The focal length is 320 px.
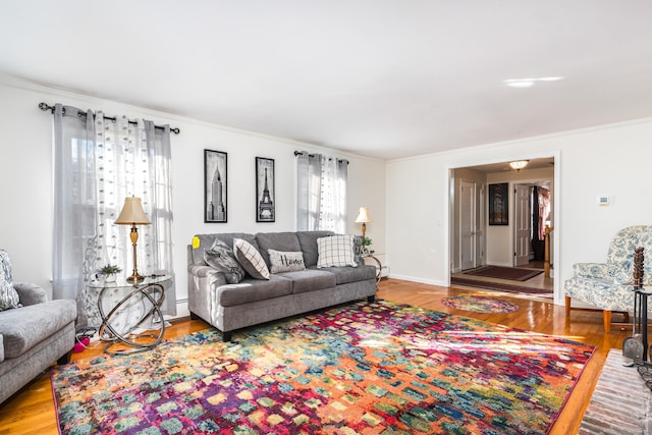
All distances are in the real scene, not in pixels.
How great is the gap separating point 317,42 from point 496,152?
403 cm

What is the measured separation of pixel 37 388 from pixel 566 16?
4.16m

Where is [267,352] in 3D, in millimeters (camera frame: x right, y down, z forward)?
(-505, 1169, 2797)

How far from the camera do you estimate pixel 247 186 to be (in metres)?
4.48

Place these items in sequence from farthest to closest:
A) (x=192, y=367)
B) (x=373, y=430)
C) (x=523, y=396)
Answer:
(x=192, y=367), (x=523, y=396), (x=373, y=430)

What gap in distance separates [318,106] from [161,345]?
2797 mm

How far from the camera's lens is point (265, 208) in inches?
183

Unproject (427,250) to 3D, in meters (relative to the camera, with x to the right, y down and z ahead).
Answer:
(1.86, 0.60, 5.96)

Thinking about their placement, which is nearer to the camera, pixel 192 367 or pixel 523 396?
pixel 523 396

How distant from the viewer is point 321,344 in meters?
2.98

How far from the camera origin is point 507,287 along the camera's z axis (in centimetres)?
562

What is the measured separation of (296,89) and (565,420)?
3109mm

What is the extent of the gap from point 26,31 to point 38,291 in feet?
6.17

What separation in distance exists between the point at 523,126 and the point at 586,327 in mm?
2476

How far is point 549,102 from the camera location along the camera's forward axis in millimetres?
3303

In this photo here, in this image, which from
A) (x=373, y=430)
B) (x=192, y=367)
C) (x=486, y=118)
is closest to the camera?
(x=373, y=430)

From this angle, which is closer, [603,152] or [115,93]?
[115,93]

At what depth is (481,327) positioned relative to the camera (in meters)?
3.47

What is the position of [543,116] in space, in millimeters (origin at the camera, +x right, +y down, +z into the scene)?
(2527, -1172, 3766)

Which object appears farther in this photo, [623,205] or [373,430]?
[623,205]

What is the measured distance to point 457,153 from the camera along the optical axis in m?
5.56

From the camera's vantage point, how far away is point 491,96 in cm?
314

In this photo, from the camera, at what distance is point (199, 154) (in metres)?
4.03
